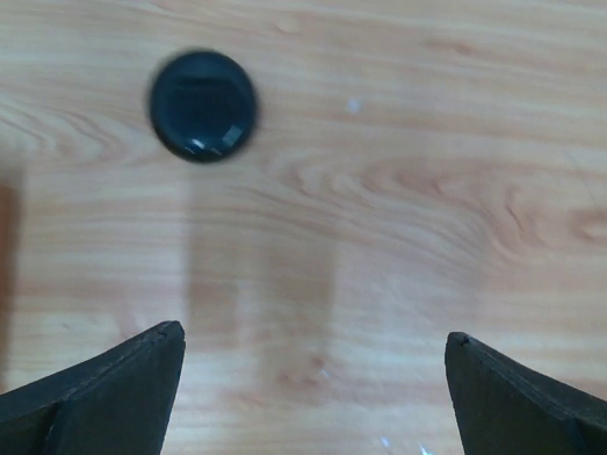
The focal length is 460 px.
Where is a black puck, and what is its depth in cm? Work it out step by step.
Position in the image: (202, 95)
Edges: (203, 50), (203, 161)
Span in pixels = 161 - 50 = 111 px
Real span: about 4.7 cm
Distance from the camera = focal length * real span / span in pixels = 460 * 4.7 / 111 = 19.5 cm
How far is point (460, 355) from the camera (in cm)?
13.3
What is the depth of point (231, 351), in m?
0.23
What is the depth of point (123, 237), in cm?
21.7
